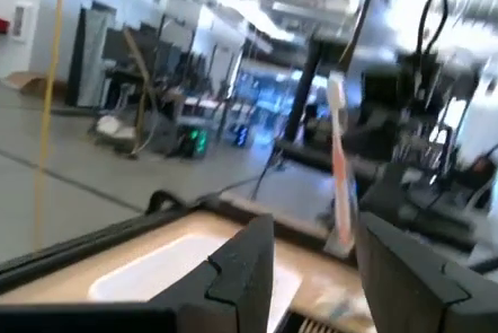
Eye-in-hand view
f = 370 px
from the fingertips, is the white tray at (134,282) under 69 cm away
Yes.
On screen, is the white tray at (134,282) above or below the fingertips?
Below.
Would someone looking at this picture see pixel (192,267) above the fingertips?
No.
